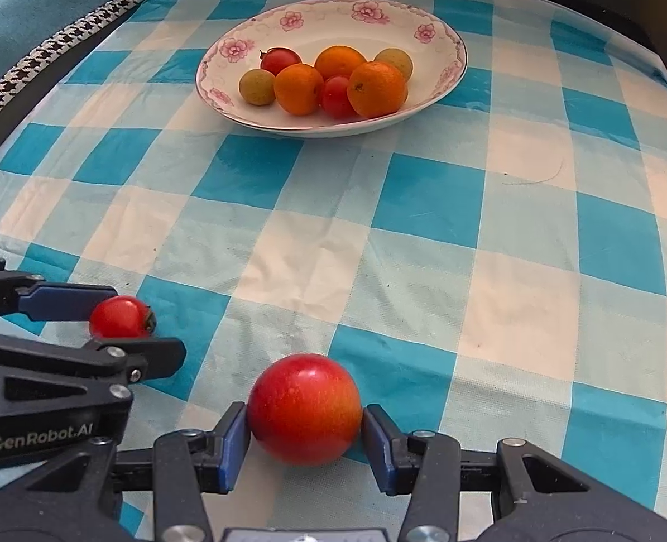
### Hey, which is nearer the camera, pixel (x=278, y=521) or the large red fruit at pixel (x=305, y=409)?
Between pixel (x=278, y=521) and the large red fruit at pixel (x=305, y=409), the one that comes first in depth is the large red fruit at pixel (x=305, y=409).

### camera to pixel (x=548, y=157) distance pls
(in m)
The distance from the camera to pixel (x=548, y=157) is 0.225 m.

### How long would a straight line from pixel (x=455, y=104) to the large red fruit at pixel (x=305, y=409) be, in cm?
Measured in 3D, the distance from pixel (x=455, y=104) to the large red fruit at pixel (x=305, y=409) is 22.7 cm.

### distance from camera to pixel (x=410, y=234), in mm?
Pixel (x=410, y=234) lies at roughly 209 mm from the camera.

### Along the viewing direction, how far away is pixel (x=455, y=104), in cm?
Pixel (x=455, y=104) is at a depth of 25.7 cm.

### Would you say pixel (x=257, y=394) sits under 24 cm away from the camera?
yes

